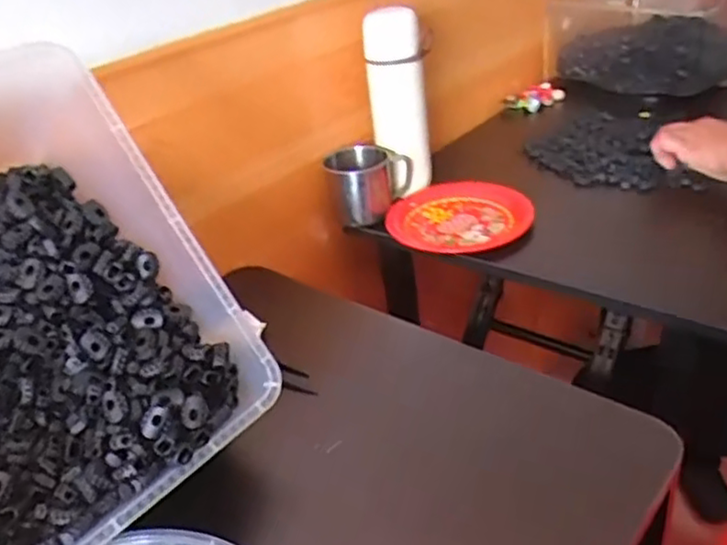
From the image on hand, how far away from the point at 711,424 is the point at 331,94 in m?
0.630

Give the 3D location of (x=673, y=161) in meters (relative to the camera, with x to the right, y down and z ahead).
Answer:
(0.376, -0.134, 0.813)

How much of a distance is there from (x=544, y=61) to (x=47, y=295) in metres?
1.077

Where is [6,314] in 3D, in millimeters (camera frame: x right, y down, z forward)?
(-245, 29, 460)

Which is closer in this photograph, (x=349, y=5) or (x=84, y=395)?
(x=84, y=395)

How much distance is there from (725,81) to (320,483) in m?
0.968

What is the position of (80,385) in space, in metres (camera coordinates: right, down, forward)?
(-0.193, 0.077, 0.457)

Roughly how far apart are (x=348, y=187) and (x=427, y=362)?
0.276m

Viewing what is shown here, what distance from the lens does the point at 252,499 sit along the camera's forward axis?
0.620 m

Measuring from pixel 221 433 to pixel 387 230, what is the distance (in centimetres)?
39.1

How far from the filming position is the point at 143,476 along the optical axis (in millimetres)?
431

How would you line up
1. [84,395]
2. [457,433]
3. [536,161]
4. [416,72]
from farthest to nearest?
[536,161]
[416,72]
[457,433]
[84,395]

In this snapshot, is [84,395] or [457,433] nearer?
[84,395]

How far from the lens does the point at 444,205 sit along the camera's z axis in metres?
0.848

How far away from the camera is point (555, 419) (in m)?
0.541

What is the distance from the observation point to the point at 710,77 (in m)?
1.098

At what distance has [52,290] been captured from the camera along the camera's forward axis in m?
0.467

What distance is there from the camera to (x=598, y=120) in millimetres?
1005

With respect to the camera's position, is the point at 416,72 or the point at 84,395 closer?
the point at 84,395

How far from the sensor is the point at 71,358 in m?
0.466

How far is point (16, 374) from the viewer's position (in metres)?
0.455

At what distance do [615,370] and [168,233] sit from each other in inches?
22.58

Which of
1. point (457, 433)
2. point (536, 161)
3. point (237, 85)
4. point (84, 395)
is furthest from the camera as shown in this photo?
point (536, 161)
